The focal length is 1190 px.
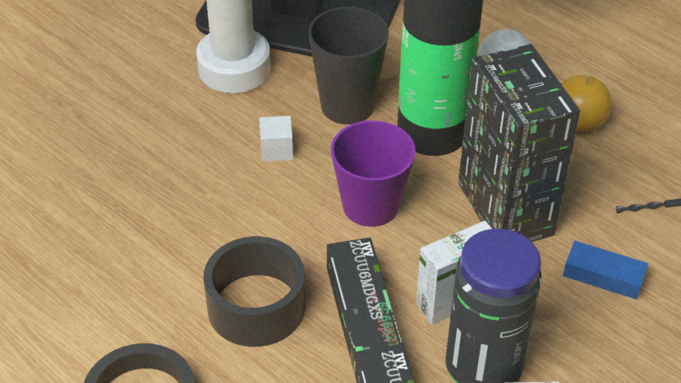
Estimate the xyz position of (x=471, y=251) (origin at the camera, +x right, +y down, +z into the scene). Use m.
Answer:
(0.106, 0.048, 0.964)

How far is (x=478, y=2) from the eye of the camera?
3.703ft

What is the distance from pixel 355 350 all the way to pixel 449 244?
126 mm

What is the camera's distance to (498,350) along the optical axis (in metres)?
0.996

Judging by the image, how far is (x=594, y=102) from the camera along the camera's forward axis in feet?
4.066

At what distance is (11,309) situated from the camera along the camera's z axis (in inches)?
43.83

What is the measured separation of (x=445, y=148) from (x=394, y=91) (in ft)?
0.364

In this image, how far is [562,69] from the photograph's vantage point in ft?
4.426

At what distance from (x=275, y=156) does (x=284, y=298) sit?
22.4 cm

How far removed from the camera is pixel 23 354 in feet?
3.539

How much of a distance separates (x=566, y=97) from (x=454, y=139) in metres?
0.199

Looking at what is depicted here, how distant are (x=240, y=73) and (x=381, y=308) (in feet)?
1.165

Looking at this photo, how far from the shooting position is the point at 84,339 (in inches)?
42.92

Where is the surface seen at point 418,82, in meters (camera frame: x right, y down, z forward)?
(0.077, -0.109, 1.187)

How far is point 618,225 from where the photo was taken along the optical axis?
1.189 metres

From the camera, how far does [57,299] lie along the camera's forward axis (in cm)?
112.1

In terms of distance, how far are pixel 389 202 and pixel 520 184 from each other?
0.435 ft

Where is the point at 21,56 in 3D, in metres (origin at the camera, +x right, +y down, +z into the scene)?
(-0.363, -0.154, 1.360)
